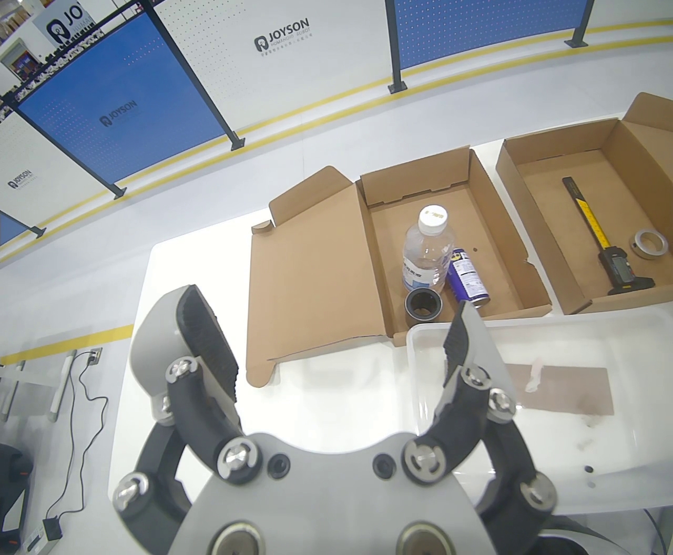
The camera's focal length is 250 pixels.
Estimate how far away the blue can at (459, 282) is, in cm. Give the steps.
Real span ≈ 4.3 cm
Endpoints: (450, 287), (477, 273)
Span in pixels = √((477 − 450)² + (287 − 273)²) = 30 px
Depth = focal length × real span ÷ span in pixels = 250 × 4.3 ÷ 30 = 35.8 cm
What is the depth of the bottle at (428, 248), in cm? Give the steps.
Real span ≈ 5.7 cm
Endpoints: (405, 243), (452, 253)
Span in pixels = √((452 − 405)² + (253 − 243)²) = 48 px
Depth = focal length × real span ÷ span in pixels = 250 × 5.7 ÷ 48 = 29.7 cm
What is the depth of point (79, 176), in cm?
248.3
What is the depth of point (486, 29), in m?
1.71
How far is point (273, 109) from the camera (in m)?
2.15
